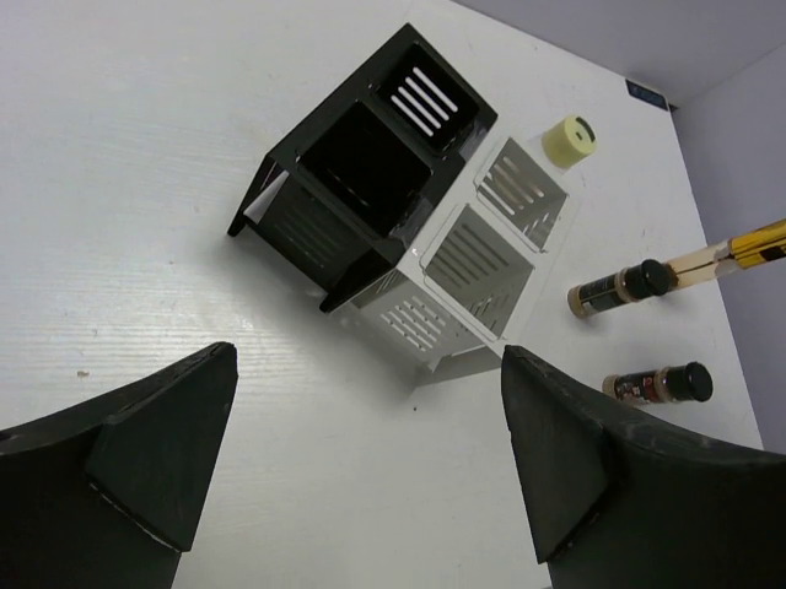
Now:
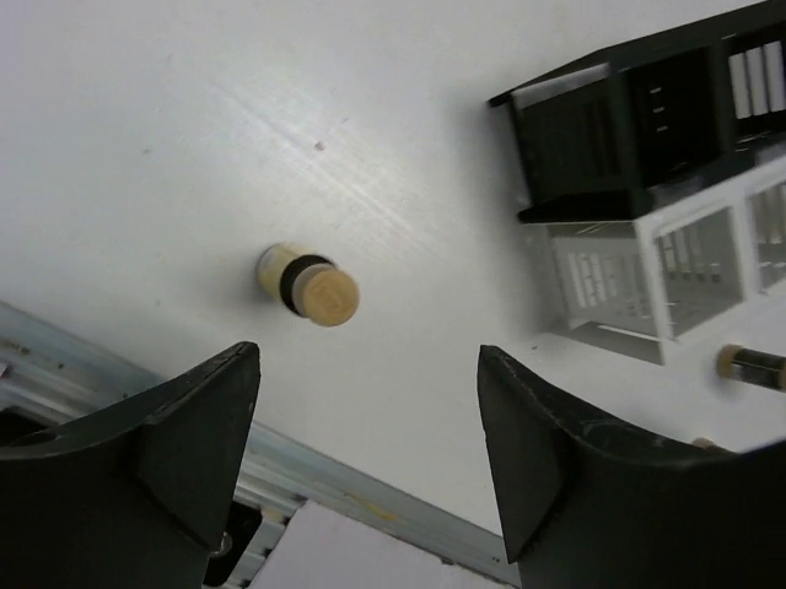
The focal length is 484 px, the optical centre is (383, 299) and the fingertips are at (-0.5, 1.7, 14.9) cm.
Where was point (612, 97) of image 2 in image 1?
[304, 185]
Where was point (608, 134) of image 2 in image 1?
[327, 212]
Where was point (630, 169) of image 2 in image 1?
[362, 230]
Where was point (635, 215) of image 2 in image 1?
[394, 262]
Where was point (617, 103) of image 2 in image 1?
[312, 187]
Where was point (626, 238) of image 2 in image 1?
[406, 281]
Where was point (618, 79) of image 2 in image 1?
[299, 169]
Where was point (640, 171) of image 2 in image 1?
[370, 226]
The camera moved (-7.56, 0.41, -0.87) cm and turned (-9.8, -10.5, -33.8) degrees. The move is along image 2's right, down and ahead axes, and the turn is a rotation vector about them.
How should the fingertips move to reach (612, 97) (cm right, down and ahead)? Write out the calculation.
In image 1: (304, 185)
Lens distortion: small
With the camera's turn undone = (304, 185) rotated by (9.8, 10.5, 33.8) degrees = (493, 97)
Parallax in x = 493 - 612 = -119 px
Pixels from centre = 493 - 383 = 110 px
Depth = (focal length * move right - pixels from centre * move ahead) / parallax = (484 * (-7.56) - 110 * (-0.87)) / (-119) = (-3659.04 - (-95.7)) / (-119) = -3563.34 / (-119) = 29.9 cm
Right of the camera ~ 14.3 cm
Down from the camera ~ -12.6 cm
From the fingertips = (right, down, depth) - fingertips = (14.3, -12.6, 29.9) - (-0.5, 1.7, 14.9) = (14.8, -14.3, 15.0) cm
Is that point where the fingertips would close? no
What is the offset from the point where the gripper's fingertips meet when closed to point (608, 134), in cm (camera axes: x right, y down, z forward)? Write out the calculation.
In image 1: (327, 212)
Lens distortion: small
With the camera's turn undone = (327, 212) rotated by (9.8, 10.5, 33.8) degrees = (496, 135)
Parallax in x = 496 - 608 = -112 px
Pixels from centre = 496 - 383 = 113 px
Depth = (focal length * move right - pixels from centre * move ahead) / parallax = (484 * (-7.56) - 113 * (-0.87)) / (-112) = (-3659.04 - (-98.31)) / (-112) = -3560.73 / (-112) = 31.8 cm
Right of the camera ~ 14.9 cm
Down from the camera ~ -11.0 cm
From the fingertips = (right, down, depth) - fingertips = (14.9, -11.0, 31.8) - (-0.5, 1.7, 14.9) = (15.4, -12.7, 16.9) cm
Is that point where the fingertips would close? no
